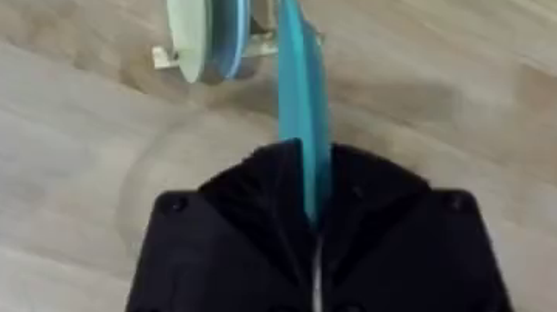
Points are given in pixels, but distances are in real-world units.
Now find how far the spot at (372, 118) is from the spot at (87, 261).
around 24.4 cm
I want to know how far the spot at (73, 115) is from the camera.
around 42.4 cm
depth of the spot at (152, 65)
around 43.1 cm
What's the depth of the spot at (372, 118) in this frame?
around 46.0 cm
